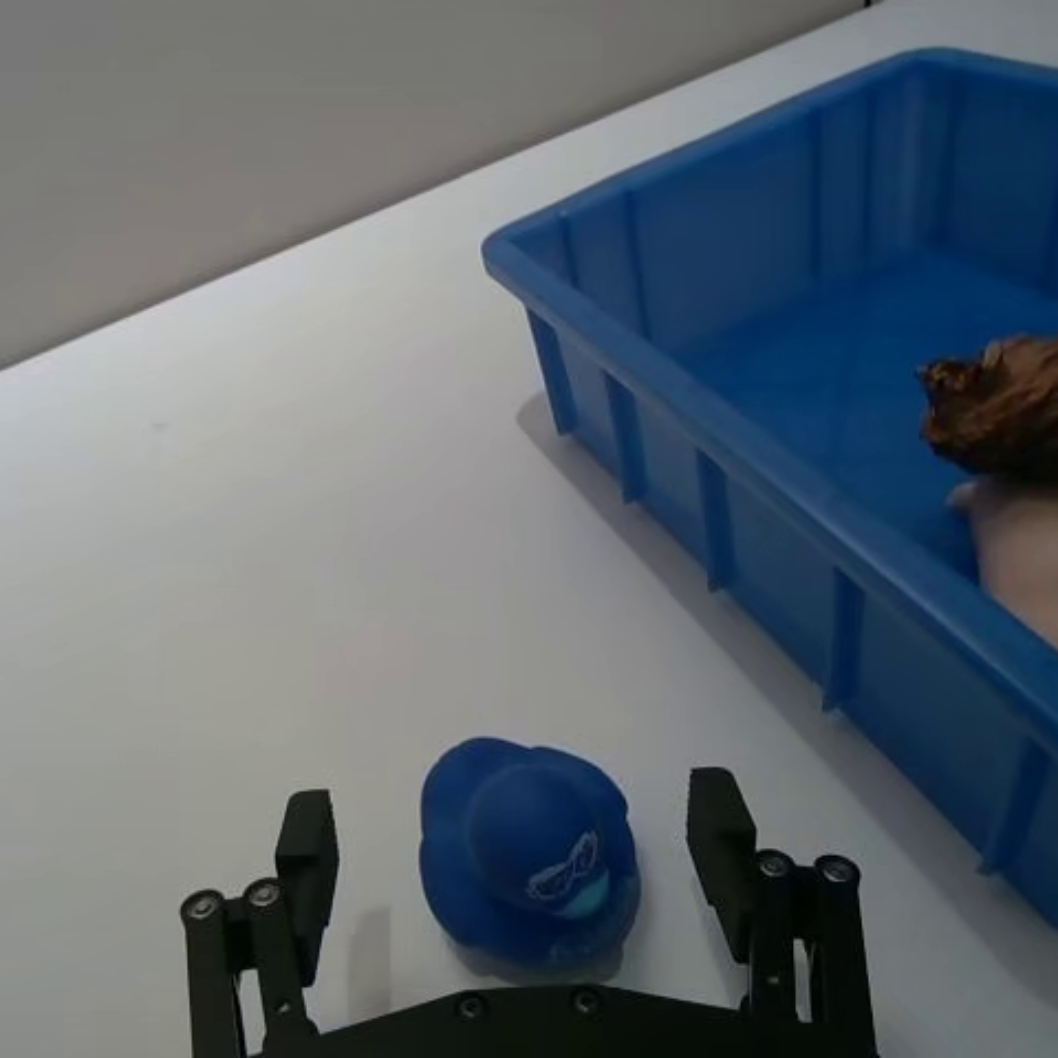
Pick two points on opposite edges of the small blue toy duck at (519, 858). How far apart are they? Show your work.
Actual span ≈ 4.3 cm
Opposite edges: (419, 858), (635, 858)
Apparent span = 635 - 419 = 216 px
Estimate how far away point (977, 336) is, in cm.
27.3
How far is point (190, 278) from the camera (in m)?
0.475
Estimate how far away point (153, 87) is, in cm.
41.7
